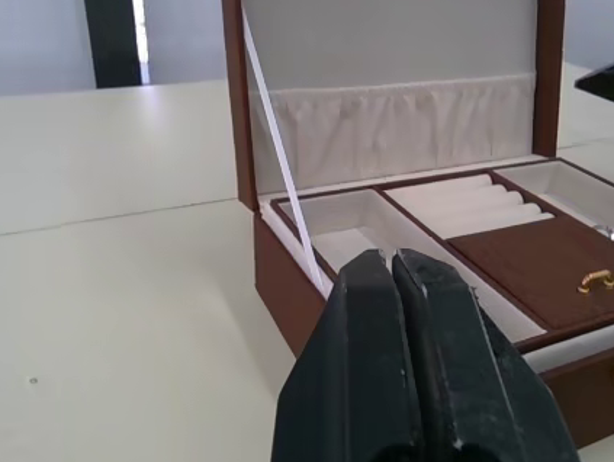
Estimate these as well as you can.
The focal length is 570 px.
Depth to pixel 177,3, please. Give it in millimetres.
858
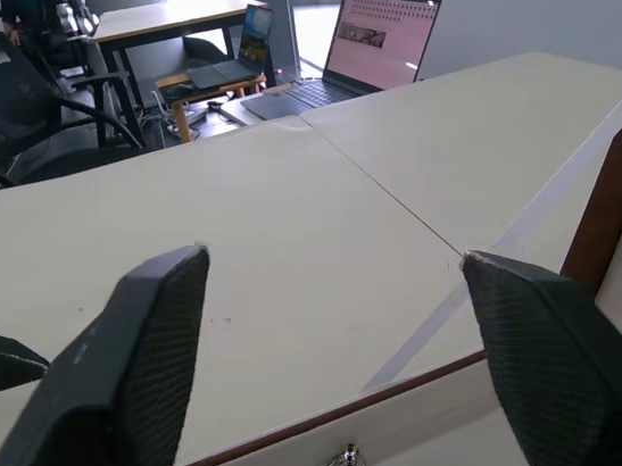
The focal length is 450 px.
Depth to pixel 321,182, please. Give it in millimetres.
441
